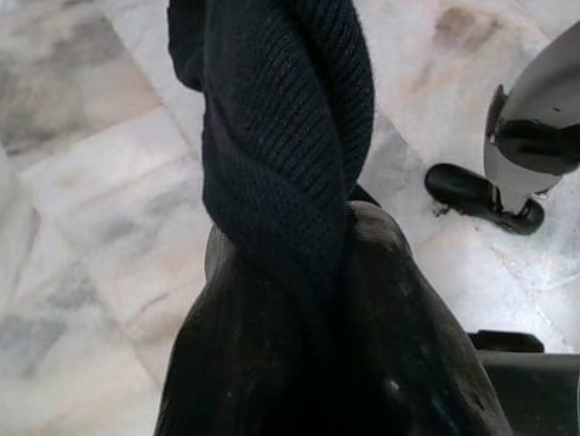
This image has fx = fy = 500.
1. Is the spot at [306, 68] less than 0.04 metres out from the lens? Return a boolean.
False
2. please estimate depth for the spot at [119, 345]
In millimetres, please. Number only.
810
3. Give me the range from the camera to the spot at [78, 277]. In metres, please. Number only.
0.835
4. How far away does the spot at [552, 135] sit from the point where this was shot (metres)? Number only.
0.443
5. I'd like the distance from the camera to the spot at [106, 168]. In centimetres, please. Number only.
86.3
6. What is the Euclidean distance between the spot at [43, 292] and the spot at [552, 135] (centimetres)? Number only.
79.8
